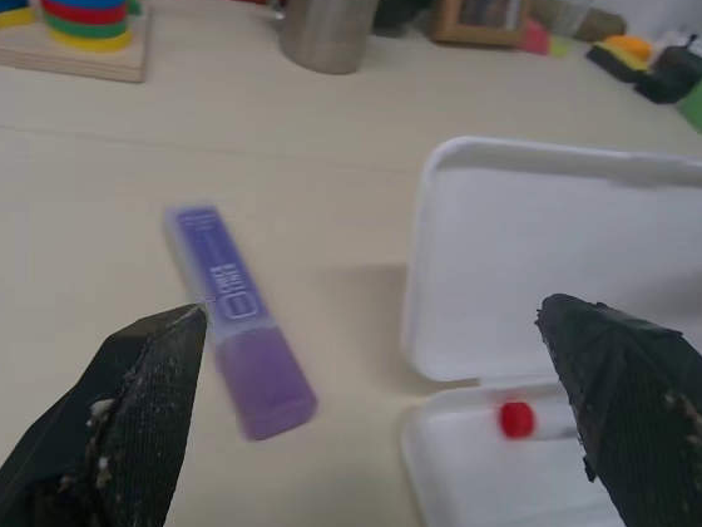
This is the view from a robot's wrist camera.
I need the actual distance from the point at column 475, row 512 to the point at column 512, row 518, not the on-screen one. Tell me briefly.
Straight line: 0.013 meters.
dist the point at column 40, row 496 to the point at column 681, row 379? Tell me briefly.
About 0.080 meters apart.
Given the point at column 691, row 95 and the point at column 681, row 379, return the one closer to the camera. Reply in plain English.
The point at column 681, row 379, by the look of it.
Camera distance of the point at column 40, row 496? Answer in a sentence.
Its depth is about 0.053 meters.
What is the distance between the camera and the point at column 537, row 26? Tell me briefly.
Estimated at 0.615 meters.
